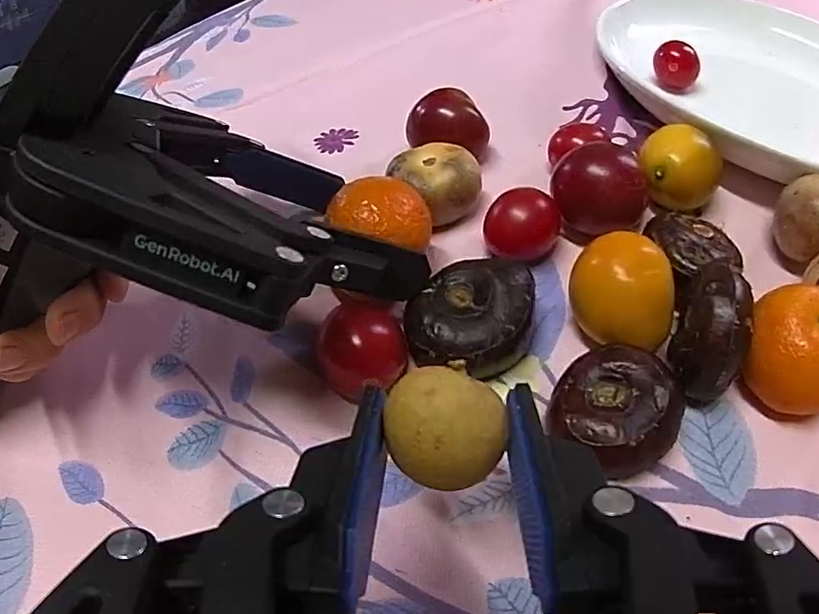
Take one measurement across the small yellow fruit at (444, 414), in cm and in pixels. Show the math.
Actual span ~ 2.7 cm
Edge pixels: (443, 365), (447, 491)
Span in pixels = sqrt((447 - 443)**2 + (491 - 365)**2) = 126 px
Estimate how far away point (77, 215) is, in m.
0.103
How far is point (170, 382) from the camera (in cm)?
18.3
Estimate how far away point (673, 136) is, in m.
0.215
